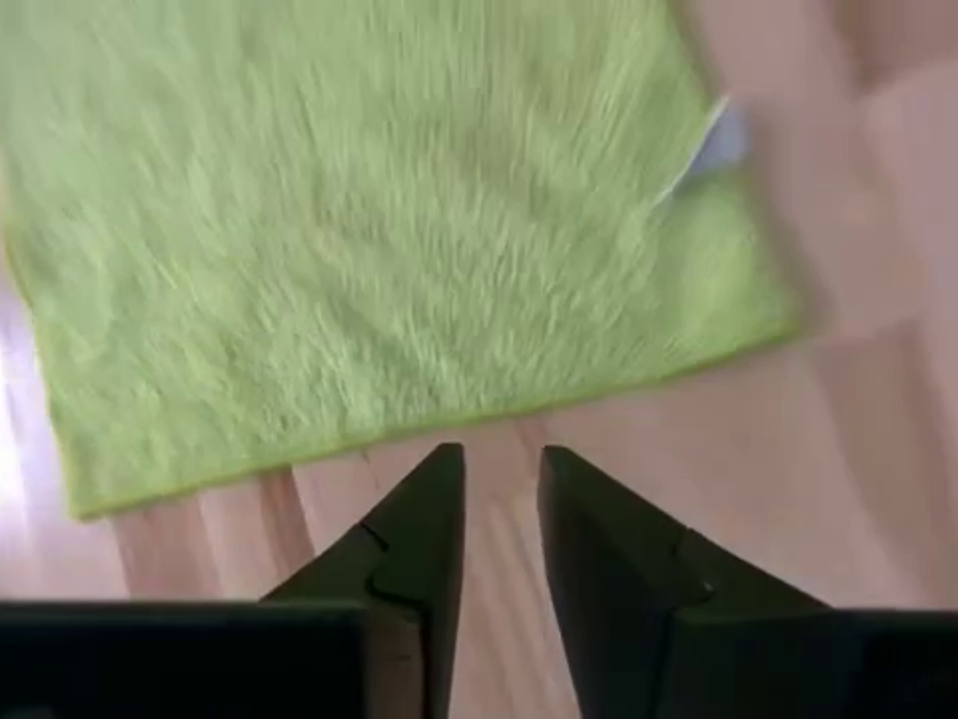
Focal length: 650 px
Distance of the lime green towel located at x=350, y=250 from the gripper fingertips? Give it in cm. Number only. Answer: 15.2
